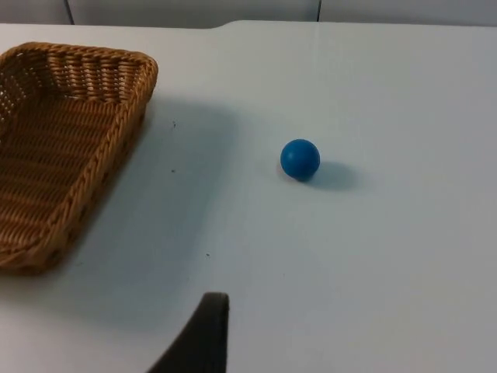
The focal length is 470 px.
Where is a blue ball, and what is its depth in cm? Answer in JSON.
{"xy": [300, 159], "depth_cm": 48.2}
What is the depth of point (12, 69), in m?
0.552
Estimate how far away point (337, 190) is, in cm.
50.1
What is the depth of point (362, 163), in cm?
52.6
